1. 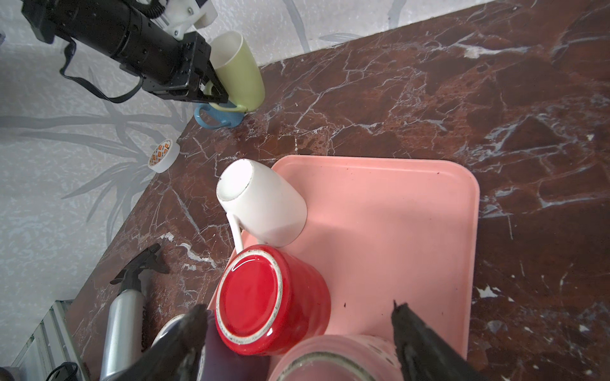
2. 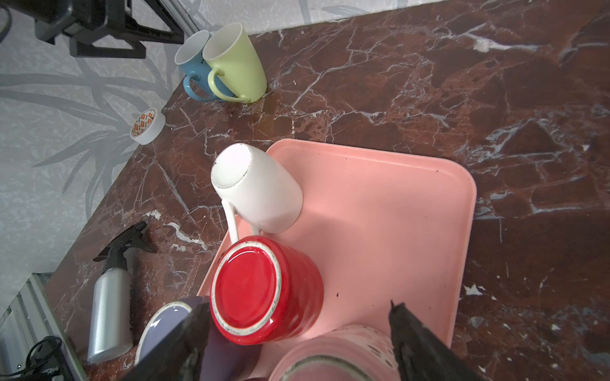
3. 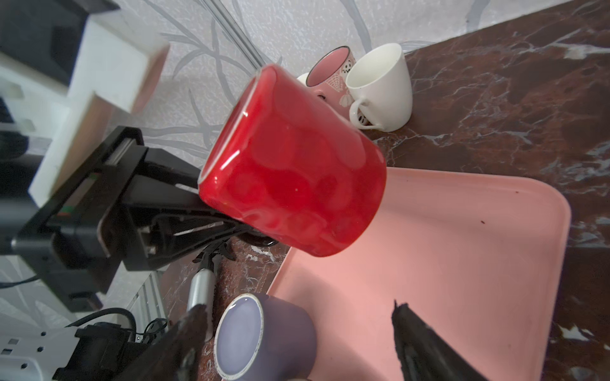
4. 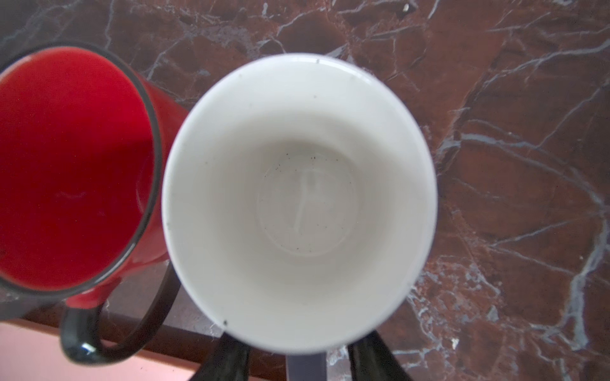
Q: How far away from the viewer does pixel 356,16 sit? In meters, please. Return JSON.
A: {"value_m": 0.16}
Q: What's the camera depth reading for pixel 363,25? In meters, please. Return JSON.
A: {"value_m": 0.16}
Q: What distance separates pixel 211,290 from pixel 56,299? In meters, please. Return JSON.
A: {"value_m": 0.06}
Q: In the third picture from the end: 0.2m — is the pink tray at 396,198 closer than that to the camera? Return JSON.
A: {"value": false}
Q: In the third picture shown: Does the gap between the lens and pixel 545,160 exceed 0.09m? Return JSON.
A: {"value": true}
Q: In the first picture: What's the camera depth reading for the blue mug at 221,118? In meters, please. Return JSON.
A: {"value_m": 0.47}
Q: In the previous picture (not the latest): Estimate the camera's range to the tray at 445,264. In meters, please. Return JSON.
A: {"value_m": 0.22}
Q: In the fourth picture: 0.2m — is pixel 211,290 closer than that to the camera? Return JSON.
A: {"value": true}
